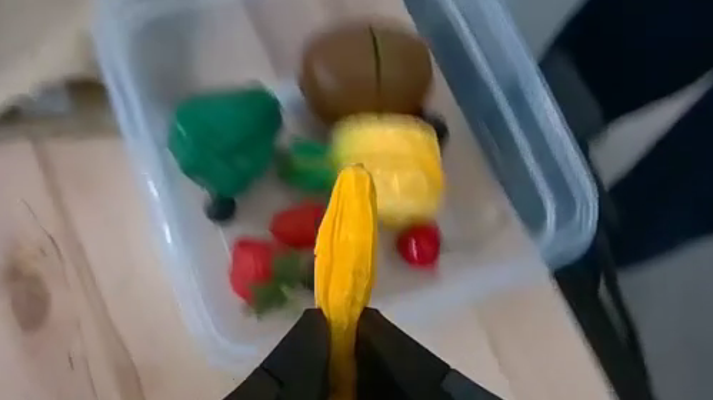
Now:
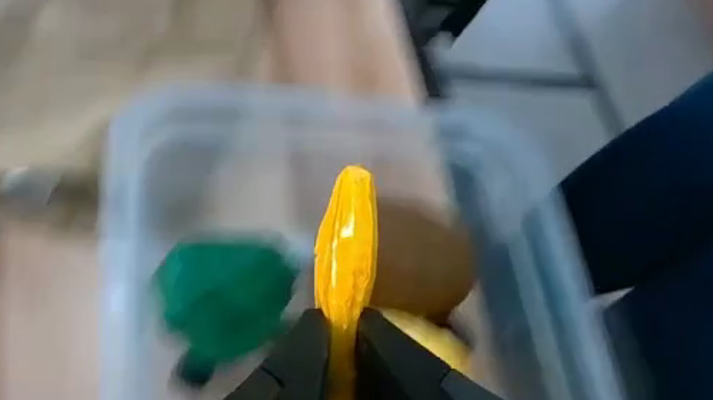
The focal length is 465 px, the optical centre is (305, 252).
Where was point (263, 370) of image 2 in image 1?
on the gripper
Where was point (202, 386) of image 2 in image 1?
[228, 219]
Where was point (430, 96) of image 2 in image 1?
out of view
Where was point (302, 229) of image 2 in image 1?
[280, 76]
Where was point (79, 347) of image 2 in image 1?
[131, 214]
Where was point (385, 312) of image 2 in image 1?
[360, 116]
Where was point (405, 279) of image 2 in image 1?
[370, 84]
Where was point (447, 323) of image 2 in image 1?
[417, 113]
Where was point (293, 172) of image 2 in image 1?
[260, 27]
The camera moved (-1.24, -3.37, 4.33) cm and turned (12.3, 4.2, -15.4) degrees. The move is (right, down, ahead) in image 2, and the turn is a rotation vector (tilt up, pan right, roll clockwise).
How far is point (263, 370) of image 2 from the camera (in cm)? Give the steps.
Match in image 1: it moves with the camera, so can't triangulate
Depth by eye: about 7.4 cm
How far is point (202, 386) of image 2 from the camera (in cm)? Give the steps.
Match in image 1: (228, 219)
Lens distortion: small
Corrected for the turn = (228, 219) rotated by (-12.3, -4.2, 15.4) degrees = (191, 294)
Shift in y = 294 - 386 = -92 px
Pixels from centre = 294 - 252 = 42 px
Depth = (focal length * move down - pixels from centre * move ahead) / shift = (465 * (-3.37) - 42 * 4.33) / (-92) = (-1567.05 - 181.86) / (-92) = -1748.91 / (-92) = 19.0 cm
